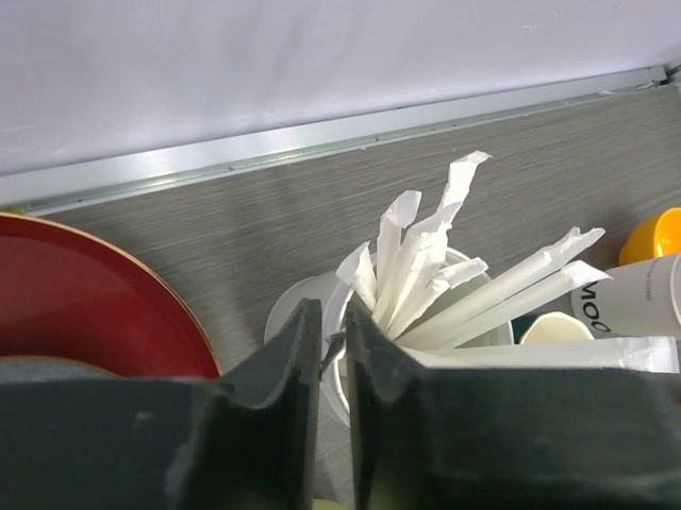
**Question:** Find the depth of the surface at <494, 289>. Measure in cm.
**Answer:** It's roughly 21 centimeters from the lens.

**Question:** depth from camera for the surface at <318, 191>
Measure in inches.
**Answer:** It's roughly 14 inches from the lens.

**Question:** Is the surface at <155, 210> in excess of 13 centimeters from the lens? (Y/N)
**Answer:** Y.

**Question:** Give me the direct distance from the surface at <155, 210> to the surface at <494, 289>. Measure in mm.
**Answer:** I get 244 millimeters.

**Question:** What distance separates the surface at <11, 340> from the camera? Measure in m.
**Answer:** Roughly 0.26 meters.

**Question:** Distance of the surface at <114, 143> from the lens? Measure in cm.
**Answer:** The surface at <114, 143> sits about 31 centimeters away.

